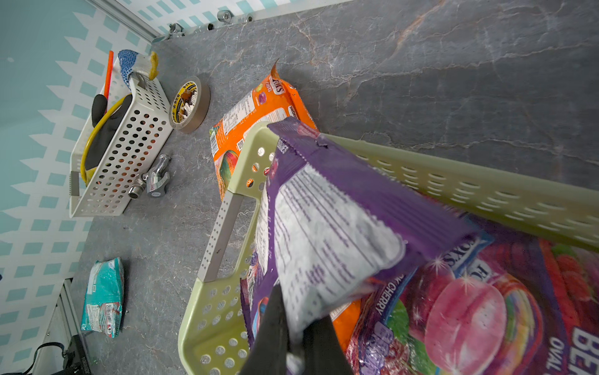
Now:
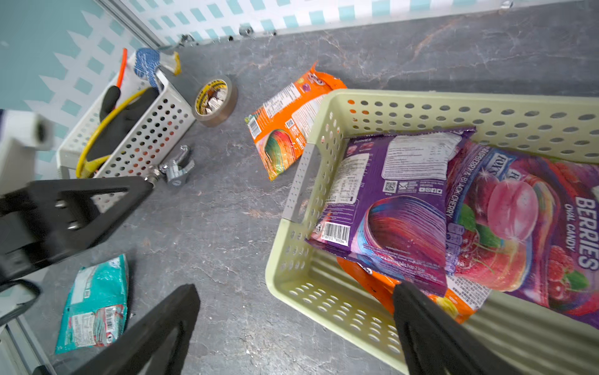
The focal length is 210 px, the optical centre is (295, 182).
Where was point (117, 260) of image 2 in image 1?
[113, 262]
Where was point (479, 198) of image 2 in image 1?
[421, 297]
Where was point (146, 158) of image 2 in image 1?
[133, 167]
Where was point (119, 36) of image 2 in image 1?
[115, 32]
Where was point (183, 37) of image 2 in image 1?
[171, 26]
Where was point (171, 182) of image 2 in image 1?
[150, 194]
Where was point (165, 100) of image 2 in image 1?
[136, 112]
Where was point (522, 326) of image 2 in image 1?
out of view
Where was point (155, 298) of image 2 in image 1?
[141, 301]
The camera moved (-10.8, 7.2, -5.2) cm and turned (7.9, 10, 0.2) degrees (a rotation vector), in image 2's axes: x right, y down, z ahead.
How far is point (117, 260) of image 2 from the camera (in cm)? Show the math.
Match in image 1: (113, 262)
Lens distortion: small
With the camera's turn undone = (113, 262) rotated by (-7.9, -10, -0.2) degrees = (18, 320)
Parallax in x = 18 − 117 = -99 px
Pixels from centre = 18 − 295 = -277 px
Depth = (focal length × move right − pixels from centre × move ahead) / parallax = (210 × (-10.8) − (-277) × (-5.2)) / (-99) = (-2268 − 1440.4) / (-99) = -3708.4 / (-99) = 37.5 cm
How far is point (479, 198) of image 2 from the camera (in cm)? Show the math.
Match in image 1: (421, 297)
Lens distortion: small, but non-square pixels can throw off triangulation
Depth by eye ≈ 18.6 cm
